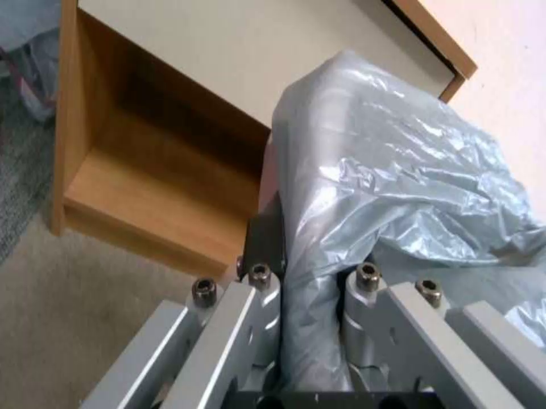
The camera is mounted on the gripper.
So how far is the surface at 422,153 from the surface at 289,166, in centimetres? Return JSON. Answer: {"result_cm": 6.7}
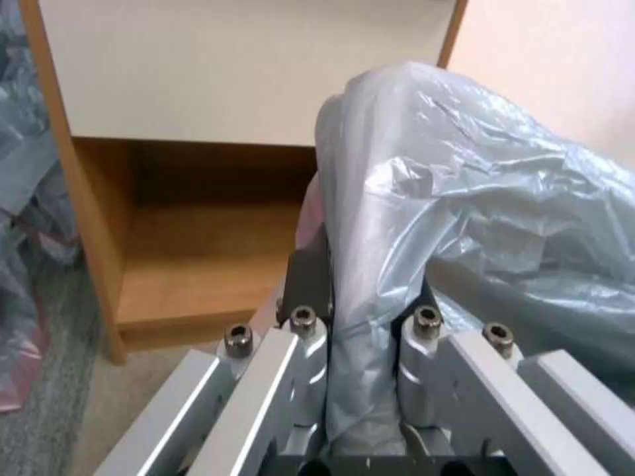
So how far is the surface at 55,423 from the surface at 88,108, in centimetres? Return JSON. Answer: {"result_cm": 32.2}
